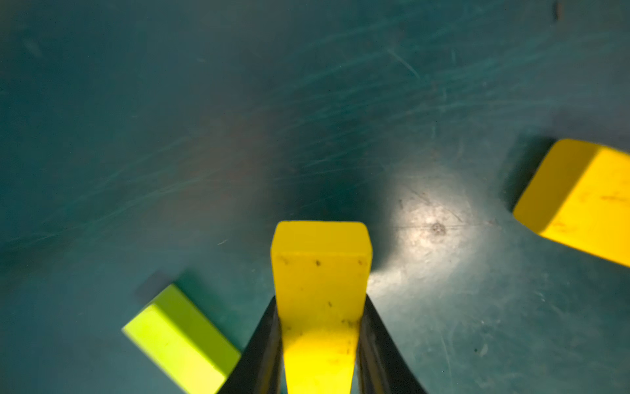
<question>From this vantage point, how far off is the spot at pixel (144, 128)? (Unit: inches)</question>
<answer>About 3.9 in</answer>
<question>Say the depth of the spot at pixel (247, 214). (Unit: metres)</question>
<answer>About 0.102 m</answer>
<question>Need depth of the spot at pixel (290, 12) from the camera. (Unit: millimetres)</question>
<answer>About 77 mm</answer>
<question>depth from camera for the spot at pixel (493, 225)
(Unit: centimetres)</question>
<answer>About 8.7 cm</answer>
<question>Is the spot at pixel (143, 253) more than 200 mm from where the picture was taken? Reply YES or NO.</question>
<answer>NO</answer>
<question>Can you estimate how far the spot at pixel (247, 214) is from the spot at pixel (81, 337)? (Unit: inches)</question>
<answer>About 6.0 in</answer>
